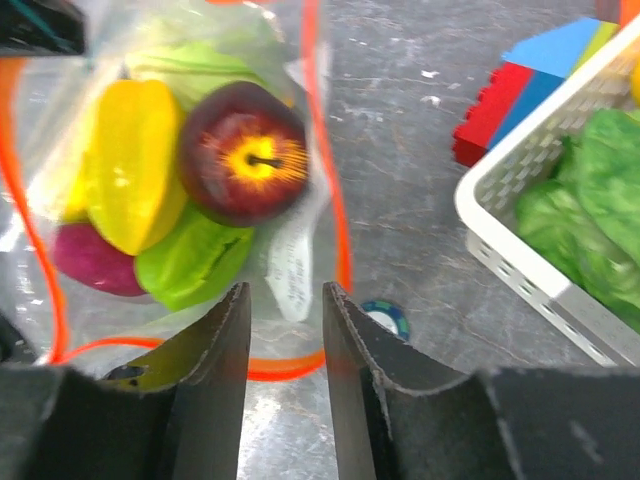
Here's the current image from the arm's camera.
Operator: Between point (75, 327) and point (596, 150), which is nearer the lens?
Robot: point (596, 150)
Operator: How far off is point (150, 366) from whoever took this picture, in cm? A rough figure will do. Number only.
Robot: 8
Operator: Depth of point (143, 281) from the viewer, in cm? A rough figure will do. Number only.
Robot: 24
Operator: Is point (593, 284) farther from the camera than point (391, 203), or is it the other way around?
Robot: point (391, 203)
Operator: distance camera point (458, 297)
Answer in cm. A rough figure will do. Number only.
Robot: 28
Operator: how far is it point (150, 366) to point (593, 284)
Answer in cm. A rough figure will do. Number only.
Robot: 17
